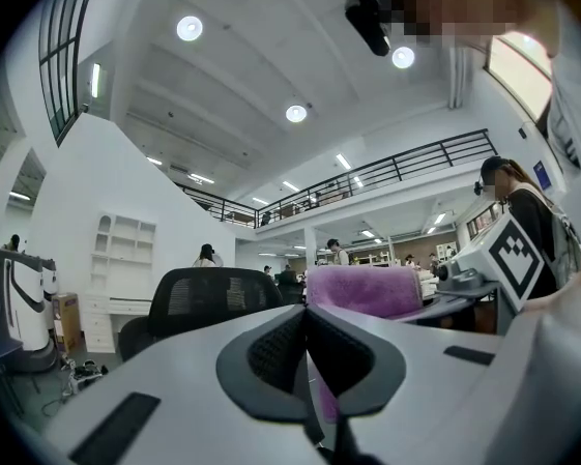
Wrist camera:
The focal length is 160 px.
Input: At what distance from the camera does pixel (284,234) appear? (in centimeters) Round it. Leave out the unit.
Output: 509
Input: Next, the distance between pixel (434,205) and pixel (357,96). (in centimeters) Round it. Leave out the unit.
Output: 392
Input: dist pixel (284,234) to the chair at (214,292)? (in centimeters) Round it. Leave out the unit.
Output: 472
